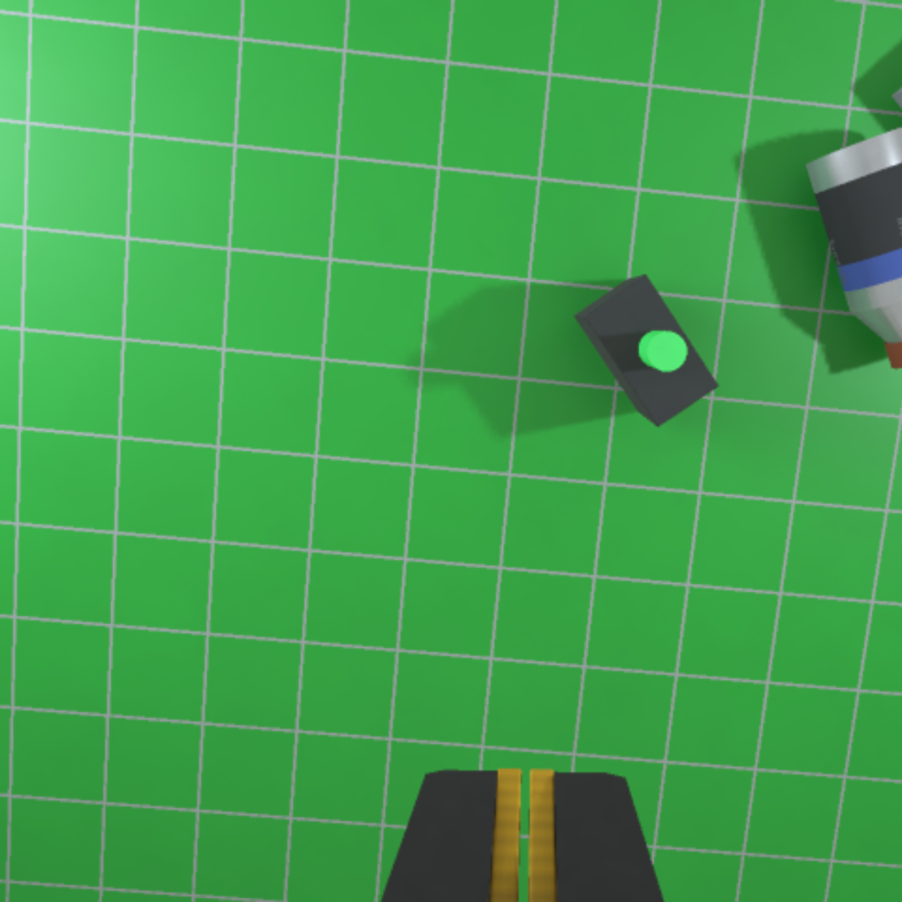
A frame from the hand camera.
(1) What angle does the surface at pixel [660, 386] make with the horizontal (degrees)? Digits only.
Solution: 0
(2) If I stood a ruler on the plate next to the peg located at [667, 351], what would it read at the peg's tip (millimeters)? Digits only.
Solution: 27
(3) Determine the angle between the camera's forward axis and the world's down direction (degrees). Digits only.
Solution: 9
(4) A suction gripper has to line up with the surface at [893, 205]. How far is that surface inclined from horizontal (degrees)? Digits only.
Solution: 6
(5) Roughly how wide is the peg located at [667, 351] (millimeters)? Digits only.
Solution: 17
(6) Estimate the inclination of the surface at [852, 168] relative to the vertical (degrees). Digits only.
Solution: 55
